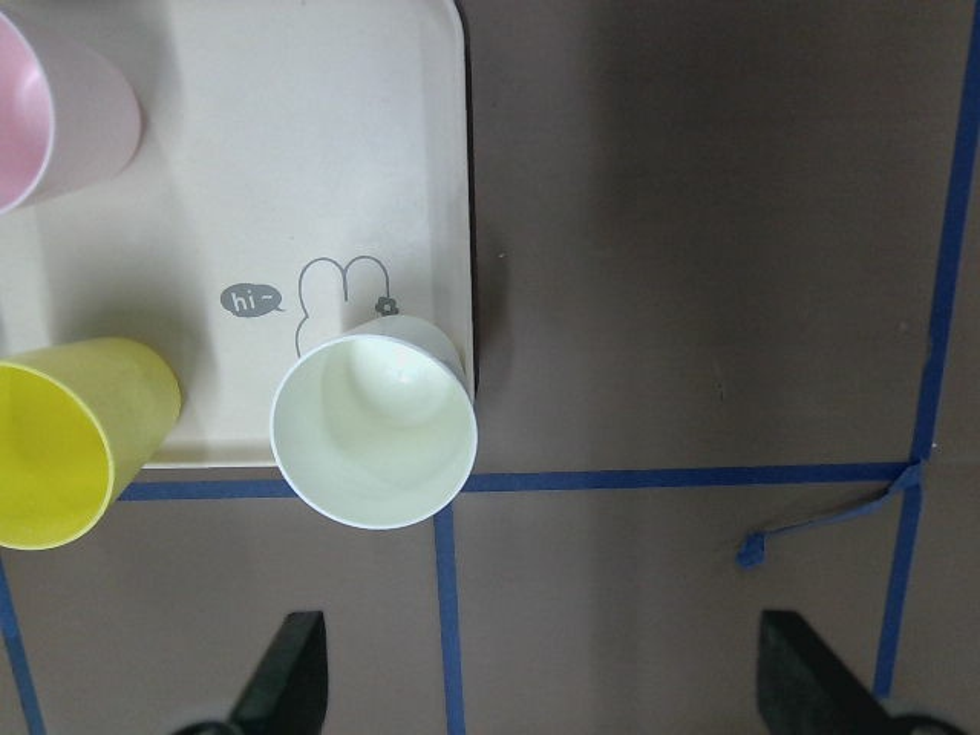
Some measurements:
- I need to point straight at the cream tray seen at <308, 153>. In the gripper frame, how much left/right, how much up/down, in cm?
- Shift 9.5 centimetres left and 13.5 centimetres up.
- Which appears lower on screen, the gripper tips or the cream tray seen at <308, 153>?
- In the camera image, the gripper tips appear lower than the cream tray seen at <308, 153>.
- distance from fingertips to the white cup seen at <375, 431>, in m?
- It measures 0.195 metres.
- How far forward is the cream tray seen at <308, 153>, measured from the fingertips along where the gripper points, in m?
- Roughly 0.168 metres ahead of the tips.
